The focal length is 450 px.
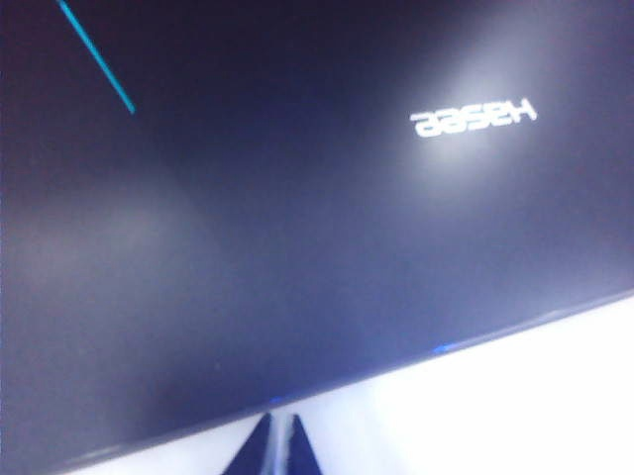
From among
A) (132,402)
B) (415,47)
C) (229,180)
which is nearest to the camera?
(132,402)

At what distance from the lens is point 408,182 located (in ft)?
0.47

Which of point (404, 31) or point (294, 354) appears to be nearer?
point (294, 354)

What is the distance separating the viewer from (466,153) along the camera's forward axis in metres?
0.15

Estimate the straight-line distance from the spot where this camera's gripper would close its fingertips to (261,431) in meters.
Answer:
0.009

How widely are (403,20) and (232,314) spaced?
13.8cm

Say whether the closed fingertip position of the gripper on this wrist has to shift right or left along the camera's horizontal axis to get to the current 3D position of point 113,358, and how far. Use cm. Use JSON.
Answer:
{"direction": "left", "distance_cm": 4.1}

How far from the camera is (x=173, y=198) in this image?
0.13m

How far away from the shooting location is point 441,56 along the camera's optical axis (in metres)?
0.17

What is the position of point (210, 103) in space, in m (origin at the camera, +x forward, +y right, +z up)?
(0.148, -0.038, 0.045)

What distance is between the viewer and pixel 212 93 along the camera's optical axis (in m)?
0.15

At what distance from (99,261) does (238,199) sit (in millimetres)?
40

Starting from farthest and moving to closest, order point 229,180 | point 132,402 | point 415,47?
1. point 415,47
2. point 229,180
3. point 132,402

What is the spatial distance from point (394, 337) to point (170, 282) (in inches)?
2.41

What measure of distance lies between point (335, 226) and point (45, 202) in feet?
0.26

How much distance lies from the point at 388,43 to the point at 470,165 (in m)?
0.06

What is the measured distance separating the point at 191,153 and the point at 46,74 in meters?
0.06

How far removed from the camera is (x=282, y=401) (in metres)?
0.11

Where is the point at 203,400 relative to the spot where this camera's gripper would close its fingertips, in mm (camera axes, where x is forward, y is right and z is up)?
(12, -19, 0)

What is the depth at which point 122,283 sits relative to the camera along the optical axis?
116mm

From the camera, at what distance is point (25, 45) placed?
150 mm

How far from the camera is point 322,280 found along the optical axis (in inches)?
4.94

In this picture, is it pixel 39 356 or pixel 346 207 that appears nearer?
pixel 39 356

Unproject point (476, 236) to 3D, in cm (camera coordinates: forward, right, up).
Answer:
(13.8, 4.7, 0.1)

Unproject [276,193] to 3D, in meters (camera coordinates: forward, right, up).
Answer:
(0.135, -0.015, 0.014)

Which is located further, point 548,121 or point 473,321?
point 548,121
